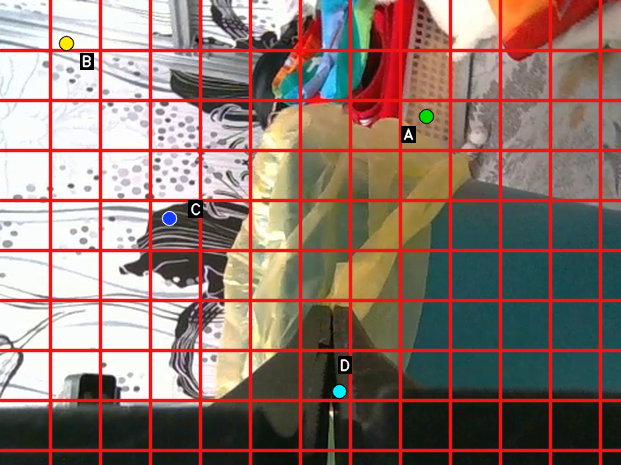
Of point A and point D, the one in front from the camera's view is point D.
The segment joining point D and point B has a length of 1.019 meters.
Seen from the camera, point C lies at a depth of 0.899 meters.
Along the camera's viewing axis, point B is 0.929 meters out.
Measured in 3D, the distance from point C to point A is 0.485 meters.
